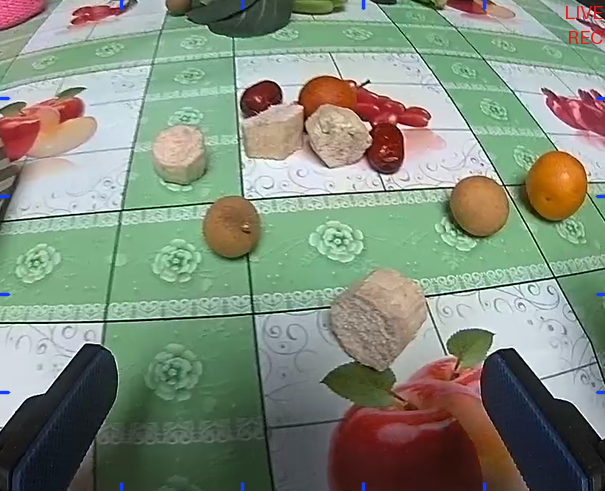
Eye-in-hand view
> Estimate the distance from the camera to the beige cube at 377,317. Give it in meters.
About 0.141 m.
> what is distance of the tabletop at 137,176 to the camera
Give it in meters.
Around 0.215 m.
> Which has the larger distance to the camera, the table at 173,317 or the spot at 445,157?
The spot at 445,157, I'd say.
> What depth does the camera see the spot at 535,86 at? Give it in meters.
The spot at 535,86 sits about 0.299 m away.
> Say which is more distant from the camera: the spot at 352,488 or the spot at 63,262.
The spot at 63,262 is the farther one.
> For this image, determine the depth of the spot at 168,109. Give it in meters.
It's 0.251 m away.
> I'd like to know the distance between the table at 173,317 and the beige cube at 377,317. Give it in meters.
approx 0.077 m
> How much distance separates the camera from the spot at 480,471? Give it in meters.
Maybe 0.130 m.
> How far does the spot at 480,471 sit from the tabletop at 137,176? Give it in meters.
Approximately 0.202 m.
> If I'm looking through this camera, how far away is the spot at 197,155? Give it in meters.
Approximately 0.200 m.
